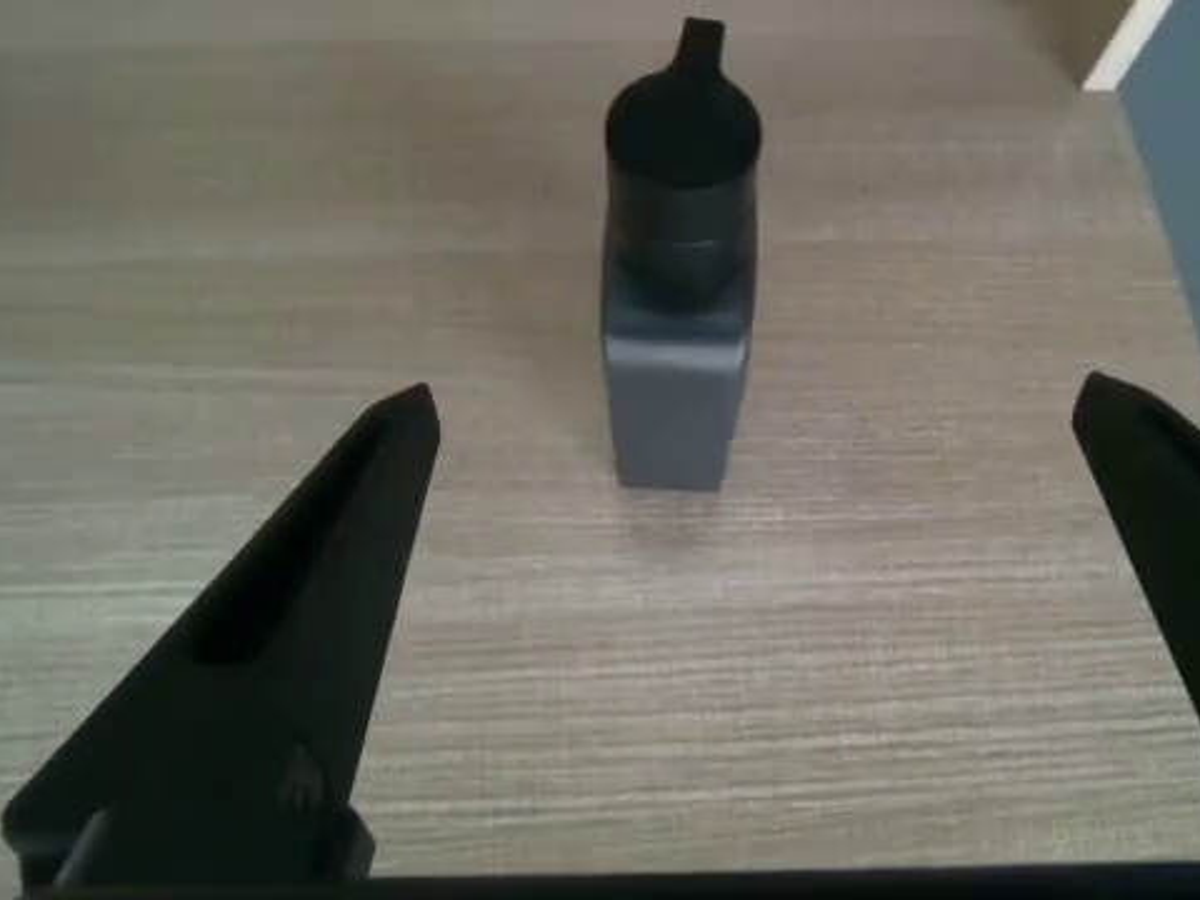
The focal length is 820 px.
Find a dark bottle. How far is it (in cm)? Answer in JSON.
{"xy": [683, 116], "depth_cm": 15.9}
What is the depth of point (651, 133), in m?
0.157
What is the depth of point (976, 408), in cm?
28.1
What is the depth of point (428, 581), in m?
0.252
